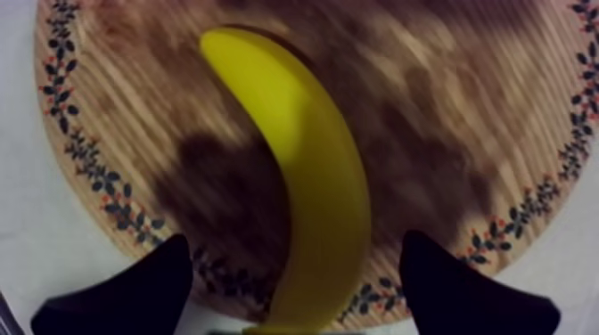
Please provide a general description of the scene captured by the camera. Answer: A yellow banana lies on a round wooden board whose rim is decorated with dark leaves and small red berries. The board rests on a white surface, and two dark gripper fingers are visible at the lower edge of the view.
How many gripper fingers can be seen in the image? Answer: Two gripper fingers can be seen.
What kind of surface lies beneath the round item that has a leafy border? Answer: It rests on a plain white surface.
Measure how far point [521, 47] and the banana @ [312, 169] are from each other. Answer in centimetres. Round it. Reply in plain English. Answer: The banana @ [312, 169] lies at a distance from point [521, 47] of about 12cm.
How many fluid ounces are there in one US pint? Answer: There are 16 US fluid ounces in one US pint.
